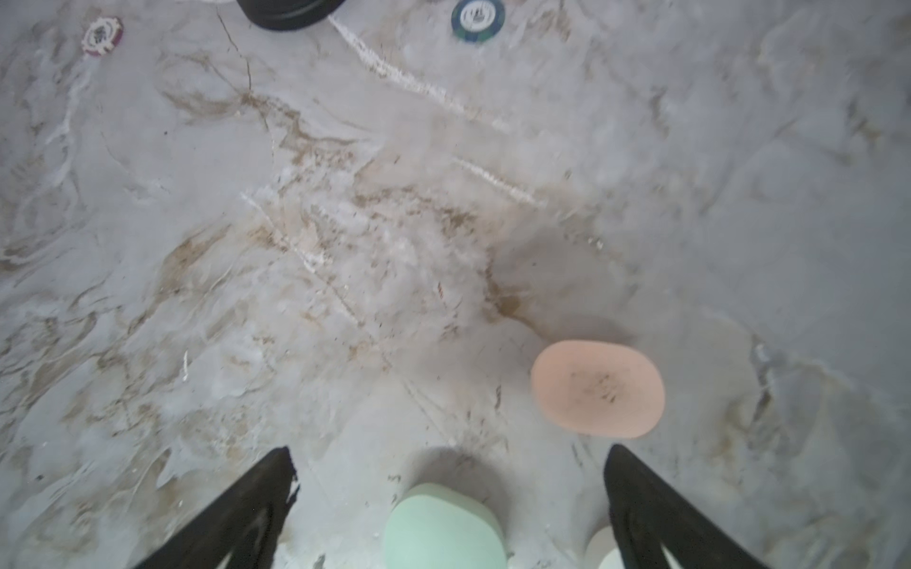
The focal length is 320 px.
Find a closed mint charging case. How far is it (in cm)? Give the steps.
Position in the image: (444, 527)
Endpoints: (385, 525), (500, 525)
Span in the image = 500 - 385 = 115 px
True span ≈ 5.7 cm
Depth = focal length · true span / span in the image = 320 · 5.7 / 115 = 15.9 cm
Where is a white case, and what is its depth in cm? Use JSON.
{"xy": [598, 549], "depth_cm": 14.6}
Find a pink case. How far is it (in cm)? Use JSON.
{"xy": [597, 389], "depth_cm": 15.0}
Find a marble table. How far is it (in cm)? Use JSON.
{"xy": [344, 247], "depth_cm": 21.4}
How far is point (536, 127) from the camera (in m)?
0.213
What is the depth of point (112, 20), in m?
0.298
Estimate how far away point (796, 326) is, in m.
0.166
